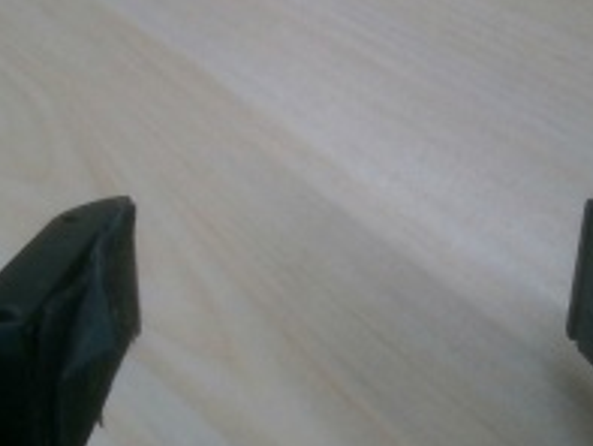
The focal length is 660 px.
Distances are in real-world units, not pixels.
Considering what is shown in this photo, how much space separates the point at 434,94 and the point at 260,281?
5.8cm

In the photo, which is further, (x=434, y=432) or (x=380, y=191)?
(x=380, y=191)

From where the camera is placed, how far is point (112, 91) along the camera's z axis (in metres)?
0.179

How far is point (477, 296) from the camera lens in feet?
0.420

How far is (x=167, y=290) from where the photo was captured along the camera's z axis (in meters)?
0.150

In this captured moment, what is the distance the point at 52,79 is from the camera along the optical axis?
0.621ft

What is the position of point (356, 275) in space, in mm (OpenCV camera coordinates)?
(12, 11, 137)

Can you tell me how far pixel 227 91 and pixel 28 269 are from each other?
0.327 feet

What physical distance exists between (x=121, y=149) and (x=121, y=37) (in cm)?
3.8

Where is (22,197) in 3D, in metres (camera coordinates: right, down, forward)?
(-0.074, -0.007, 0.175)

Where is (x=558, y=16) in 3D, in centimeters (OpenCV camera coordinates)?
(5.9, -4.7, 14.5)

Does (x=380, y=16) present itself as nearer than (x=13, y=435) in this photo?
No

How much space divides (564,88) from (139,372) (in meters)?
0.110

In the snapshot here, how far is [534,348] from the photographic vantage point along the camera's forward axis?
0.397 ft

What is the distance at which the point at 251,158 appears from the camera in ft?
0.514

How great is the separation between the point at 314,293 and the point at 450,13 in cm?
7.5

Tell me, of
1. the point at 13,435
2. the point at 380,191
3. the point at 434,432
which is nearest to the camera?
the point at 13,435

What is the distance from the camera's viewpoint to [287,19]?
0.170m

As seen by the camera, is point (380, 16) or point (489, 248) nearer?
point (489, 248)

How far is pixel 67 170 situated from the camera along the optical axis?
0.174m

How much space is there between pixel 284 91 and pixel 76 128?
0.198 ft

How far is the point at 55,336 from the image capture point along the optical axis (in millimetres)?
70

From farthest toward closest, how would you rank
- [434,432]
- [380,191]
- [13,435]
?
[380,191] → [434,432] → [13,435]
